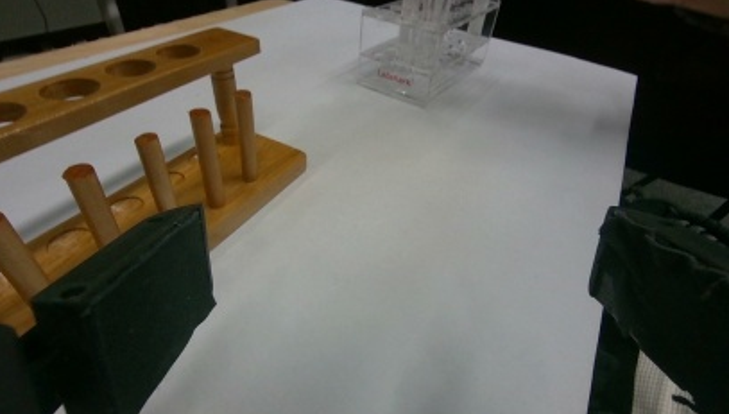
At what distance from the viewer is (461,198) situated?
0.271 metres

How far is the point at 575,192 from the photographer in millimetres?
285

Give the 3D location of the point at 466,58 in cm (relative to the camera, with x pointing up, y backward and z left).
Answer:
(17.1, -44.6, -11.8)

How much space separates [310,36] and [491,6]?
0.729 ft

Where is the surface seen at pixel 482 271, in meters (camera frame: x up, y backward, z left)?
(-0.036, -0.220, -0.067)

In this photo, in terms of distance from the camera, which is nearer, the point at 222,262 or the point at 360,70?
the point at 222,262

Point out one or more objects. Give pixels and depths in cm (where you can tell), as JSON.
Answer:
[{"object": "clear box", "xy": [427, 52]}, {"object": "rack", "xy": [119, 88], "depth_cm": 17.0}]

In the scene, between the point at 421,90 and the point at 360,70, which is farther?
the point at 360,70

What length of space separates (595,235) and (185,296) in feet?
0.832

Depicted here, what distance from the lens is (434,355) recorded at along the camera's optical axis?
0.588 feet

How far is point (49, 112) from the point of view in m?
0.151

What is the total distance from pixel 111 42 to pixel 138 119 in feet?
0.833

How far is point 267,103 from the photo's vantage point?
35.3cm

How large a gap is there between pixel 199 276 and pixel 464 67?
44.0cm

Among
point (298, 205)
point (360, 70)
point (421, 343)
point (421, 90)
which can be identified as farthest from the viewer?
point (360, 70)

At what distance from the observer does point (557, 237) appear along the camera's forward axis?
24.6 cm

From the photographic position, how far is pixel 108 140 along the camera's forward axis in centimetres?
28.8

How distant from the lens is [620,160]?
0.323 metres
